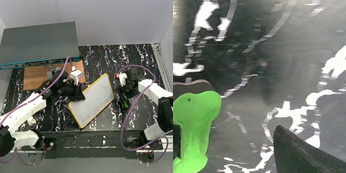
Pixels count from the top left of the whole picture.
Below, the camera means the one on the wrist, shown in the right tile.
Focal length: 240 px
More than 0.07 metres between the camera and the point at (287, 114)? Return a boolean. True
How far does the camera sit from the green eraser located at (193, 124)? About 0.142 metres.
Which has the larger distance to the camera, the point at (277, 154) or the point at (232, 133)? The point at (232, 133).
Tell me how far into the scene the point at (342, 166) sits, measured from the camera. About 0.088 metres.
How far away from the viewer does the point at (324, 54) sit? About 0.156 metres.
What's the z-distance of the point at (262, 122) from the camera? About 0.177 metres.
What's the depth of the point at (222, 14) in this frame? About 0.137 metres.
